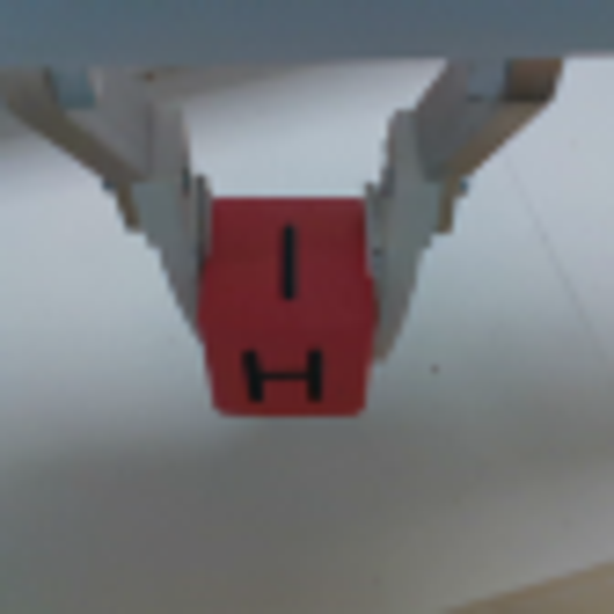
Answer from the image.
Depth to the spot at column 105, row 573, please.
A: 753 mm B: 395 mm C: 1435 mm D: 207 mm
D
Depth to the pink-red cube at column 303, row 325, please.
A: 358 mm B: 178 mm C: 89 mm
B
Depth to the spot at column 486, row 383, please.
A: 230 mm B: 124 mm
A
Depth to the spot at column 566, row 91, please.
A: 36 mm B: 283 mm C: 71 mm D: 142 mm
B
Depth to the spot at column 573, row 566, please.
A: 203 mm B: 79 mm C: 50 mm D: 127 mm
A
Depth to the spot at column 369, row 456, please.
A: 221 mm B: 473 mm
A
i need the depth for the spot at column 405, row 544
A: 208 mm B: 346 mm C: 125 mm D: 75 mm
A
